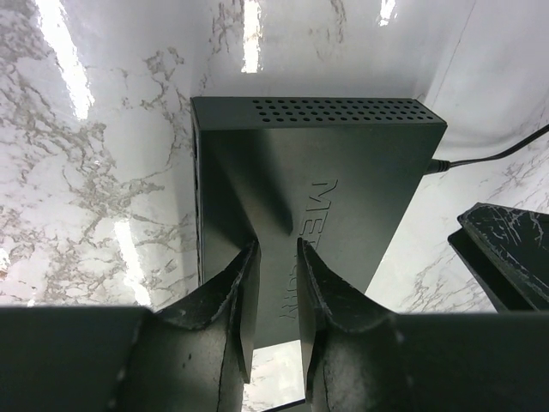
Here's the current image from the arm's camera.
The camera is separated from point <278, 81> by 12.9 cm.
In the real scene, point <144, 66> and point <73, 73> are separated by 2.2 cm, point to point.
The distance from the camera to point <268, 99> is 12.9 cm.
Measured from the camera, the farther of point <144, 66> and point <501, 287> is point <501, 287>.
